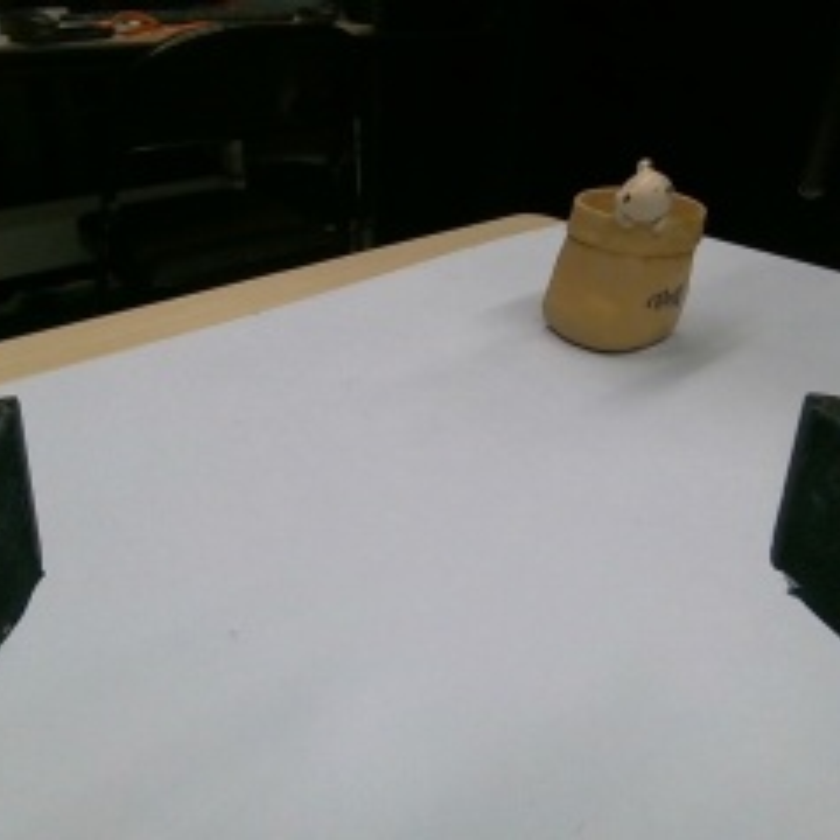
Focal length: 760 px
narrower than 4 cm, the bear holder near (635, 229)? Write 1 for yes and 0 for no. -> 0
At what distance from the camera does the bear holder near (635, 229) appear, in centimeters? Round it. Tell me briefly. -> Depth: 41 cm.
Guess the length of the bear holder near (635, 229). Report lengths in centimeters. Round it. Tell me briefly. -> 10 cm, roughly.
